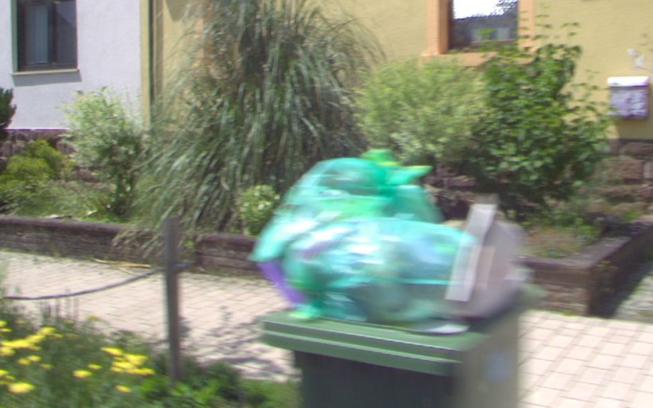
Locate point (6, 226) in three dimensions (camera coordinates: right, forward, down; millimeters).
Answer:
(-3815, 8980, 241)

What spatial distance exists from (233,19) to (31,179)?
15.5 ft

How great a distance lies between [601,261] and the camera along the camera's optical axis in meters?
5.47

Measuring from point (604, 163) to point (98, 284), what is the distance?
15.8ft

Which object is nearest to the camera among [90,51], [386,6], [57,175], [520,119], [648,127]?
[520,119]

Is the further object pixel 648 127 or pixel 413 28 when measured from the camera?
pixel 413 28

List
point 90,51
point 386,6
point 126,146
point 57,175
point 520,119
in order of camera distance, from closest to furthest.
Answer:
1. point 520,119
2. point 126,146
3. point 386,6
4. point 57,175
5. point 90,51

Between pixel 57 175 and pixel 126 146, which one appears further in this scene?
pixel 57 175

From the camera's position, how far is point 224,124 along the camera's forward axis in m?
7.61

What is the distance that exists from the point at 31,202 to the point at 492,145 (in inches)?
263

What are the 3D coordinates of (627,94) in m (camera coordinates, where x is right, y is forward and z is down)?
(3.20, 7.62, -1.12)

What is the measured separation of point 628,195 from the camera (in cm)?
764

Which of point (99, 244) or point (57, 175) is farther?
point (57, 175)

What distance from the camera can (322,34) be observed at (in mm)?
8327

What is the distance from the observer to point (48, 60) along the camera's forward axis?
44.1 ft

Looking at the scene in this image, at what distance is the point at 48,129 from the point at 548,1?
9009 millimetres

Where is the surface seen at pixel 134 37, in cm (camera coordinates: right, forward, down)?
(-306, 1170, -257)

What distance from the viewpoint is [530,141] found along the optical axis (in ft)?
20.6

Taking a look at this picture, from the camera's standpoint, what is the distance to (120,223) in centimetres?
873

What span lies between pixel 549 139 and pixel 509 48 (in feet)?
4.30

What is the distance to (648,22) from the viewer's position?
752cm

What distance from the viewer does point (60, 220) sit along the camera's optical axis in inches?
338

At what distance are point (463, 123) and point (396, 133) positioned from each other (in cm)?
81
